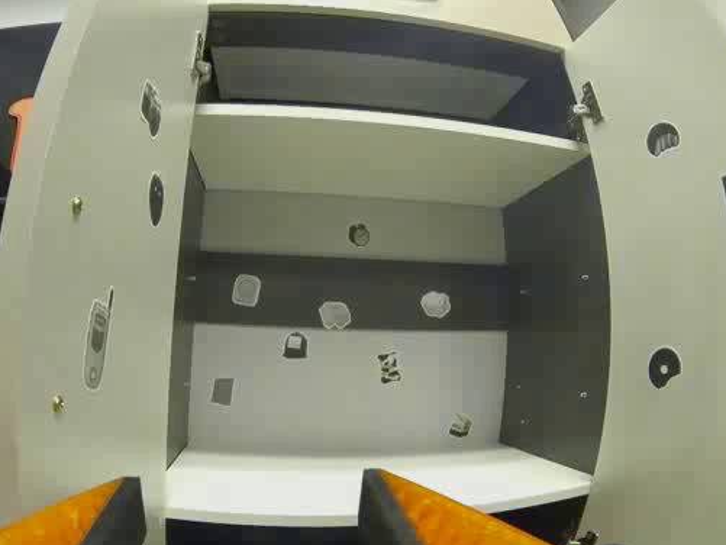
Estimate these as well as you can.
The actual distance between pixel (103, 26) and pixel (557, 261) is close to 0.57 metres.
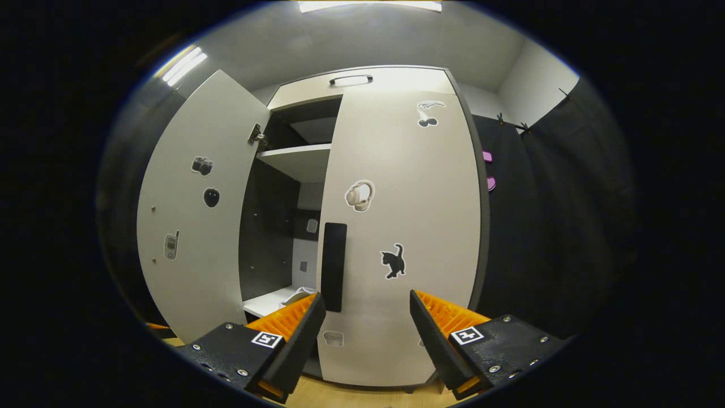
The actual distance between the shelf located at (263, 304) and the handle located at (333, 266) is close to 0.35 metres.
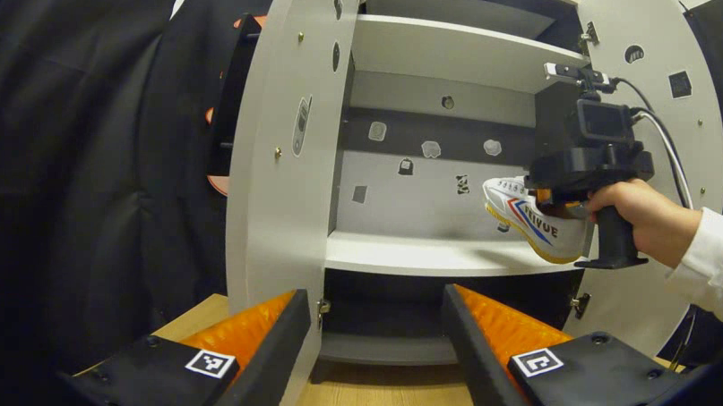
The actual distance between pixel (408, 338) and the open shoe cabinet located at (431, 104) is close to 0.56 metres.
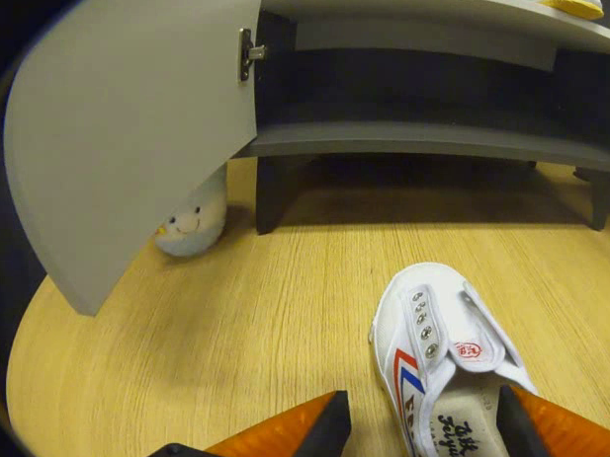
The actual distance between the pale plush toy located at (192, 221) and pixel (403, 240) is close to 0.24 metres.
